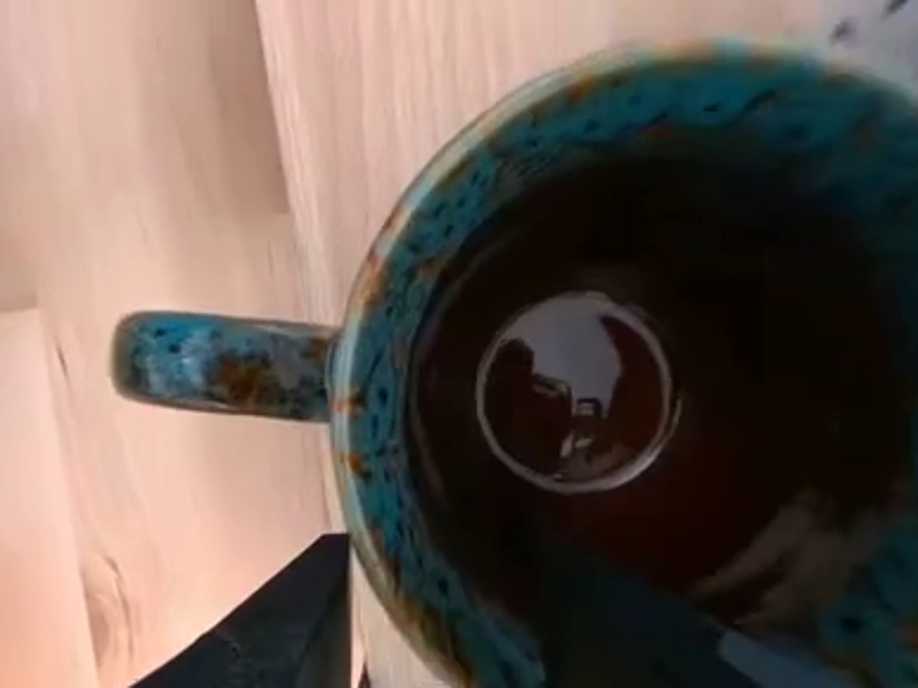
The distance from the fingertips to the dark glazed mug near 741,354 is 9 cm.
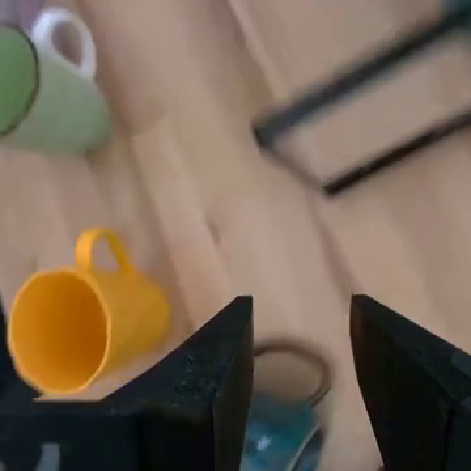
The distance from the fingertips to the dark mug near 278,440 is 19 cm.
